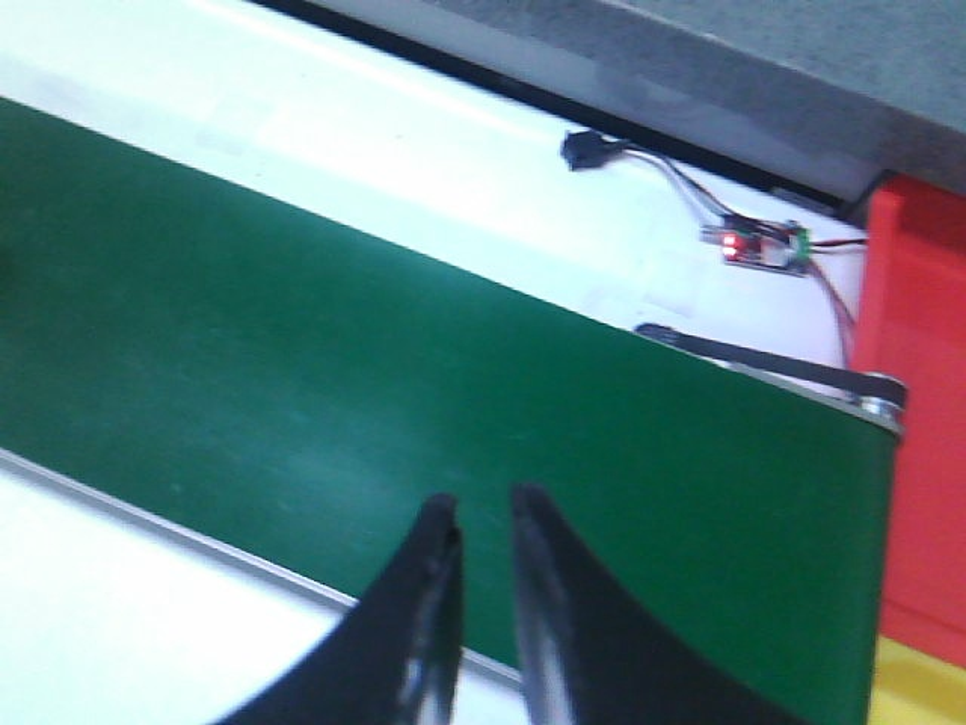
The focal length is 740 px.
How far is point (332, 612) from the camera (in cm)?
33.1
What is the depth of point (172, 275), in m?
0.321
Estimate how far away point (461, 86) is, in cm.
47.8
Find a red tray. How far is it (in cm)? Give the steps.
Position in the image: (910, 333)
Edge pixels: (908, 178), (908, 644)
Size in the image = 644 - 178 = 466 px
Physical size ≈ 24.4 cm
Distance = focal length × physical size / size in the image = 740 × 24.4 / 466 = 38.7 cm
